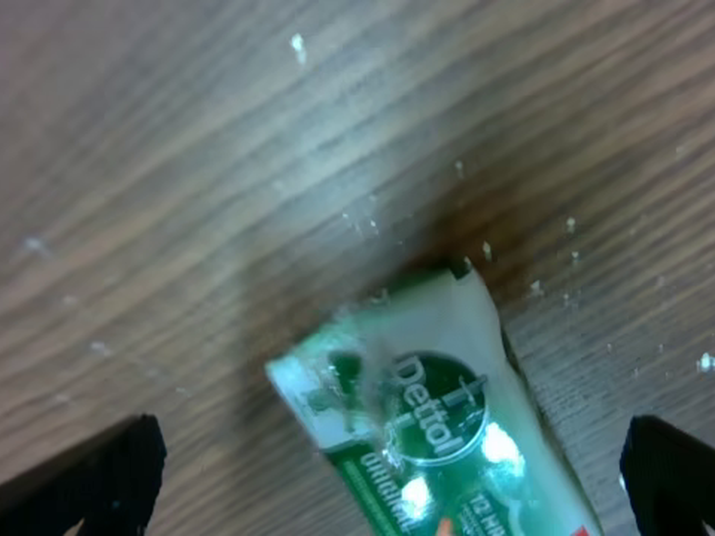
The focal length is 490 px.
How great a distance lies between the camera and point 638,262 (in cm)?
12.5

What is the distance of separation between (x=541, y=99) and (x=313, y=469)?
0.408 ft

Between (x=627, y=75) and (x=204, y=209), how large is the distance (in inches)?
4.55

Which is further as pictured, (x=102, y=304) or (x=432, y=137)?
(x=102, y=304)

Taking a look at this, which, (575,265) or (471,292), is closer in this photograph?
(471,292)

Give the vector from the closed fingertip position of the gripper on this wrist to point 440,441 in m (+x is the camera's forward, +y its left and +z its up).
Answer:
(0.016, -0.014, -0.006)

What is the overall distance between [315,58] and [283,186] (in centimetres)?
3.4

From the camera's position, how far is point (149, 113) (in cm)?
13.2

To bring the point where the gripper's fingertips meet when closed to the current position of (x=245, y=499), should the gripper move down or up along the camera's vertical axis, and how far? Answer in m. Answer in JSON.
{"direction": "down", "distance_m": 0.039}

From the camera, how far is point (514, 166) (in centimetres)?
12.4

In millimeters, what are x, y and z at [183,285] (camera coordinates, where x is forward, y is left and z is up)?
(141, 49, -5)

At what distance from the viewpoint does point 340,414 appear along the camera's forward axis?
113 mm

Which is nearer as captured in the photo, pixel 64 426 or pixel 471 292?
pixel 471 292

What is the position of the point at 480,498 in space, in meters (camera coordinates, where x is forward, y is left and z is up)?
(0.113, -0.029, -0.054)

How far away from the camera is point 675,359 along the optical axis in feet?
0.425

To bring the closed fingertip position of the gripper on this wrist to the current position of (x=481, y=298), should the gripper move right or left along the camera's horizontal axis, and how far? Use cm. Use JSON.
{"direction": "right", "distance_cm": 2.3}

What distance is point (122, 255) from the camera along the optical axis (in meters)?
0.141

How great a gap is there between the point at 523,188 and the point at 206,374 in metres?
0.105

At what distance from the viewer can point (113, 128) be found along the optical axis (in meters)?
0.134

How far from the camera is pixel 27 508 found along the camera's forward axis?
65mm

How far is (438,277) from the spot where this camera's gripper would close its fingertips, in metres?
0.037

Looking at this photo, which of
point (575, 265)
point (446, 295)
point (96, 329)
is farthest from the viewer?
point (96, 329)

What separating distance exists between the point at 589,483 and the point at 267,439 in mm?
98

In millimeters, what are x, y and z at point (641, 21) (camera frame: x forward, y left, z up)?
(113, -69, 60)

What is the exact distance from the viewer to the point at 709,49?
112 millimetres

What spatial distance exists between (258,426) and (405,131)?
0.317 ft

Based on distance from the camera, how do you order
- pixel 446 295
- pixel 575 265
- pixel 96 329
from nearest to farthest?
pixel 446 295 < pixel 575 265 < pixel 96 329
